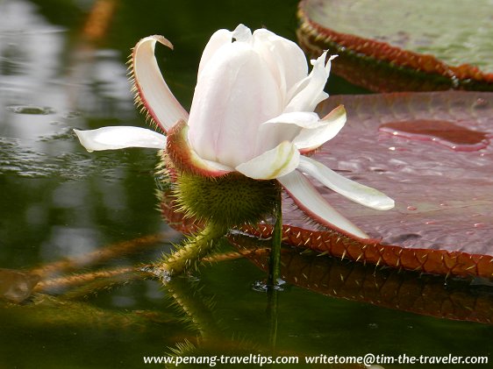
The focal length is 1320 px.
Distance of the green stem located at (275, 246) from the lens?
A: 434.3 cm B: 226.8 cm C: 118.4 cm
C
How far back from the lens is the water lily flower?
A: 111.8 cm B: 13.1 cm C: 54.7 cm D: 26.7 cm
A
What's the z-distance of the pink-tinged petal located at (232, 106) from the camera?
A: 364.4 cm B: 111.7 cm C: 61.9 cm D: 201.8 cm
B
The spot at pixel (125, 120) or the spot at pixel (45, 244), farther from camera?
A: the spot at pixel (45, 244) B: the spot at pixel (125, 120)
B
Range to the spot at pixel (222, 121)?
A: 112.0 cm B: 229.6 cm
A
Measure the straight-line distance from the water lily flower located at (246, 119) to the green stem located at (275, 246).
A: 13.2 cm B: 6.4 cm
A
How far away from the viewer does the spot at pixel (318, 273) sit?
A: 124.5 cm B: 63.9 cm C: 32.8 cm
A
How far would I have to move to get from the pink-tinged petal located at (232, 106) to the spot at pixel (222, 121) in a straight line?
1.6 cm
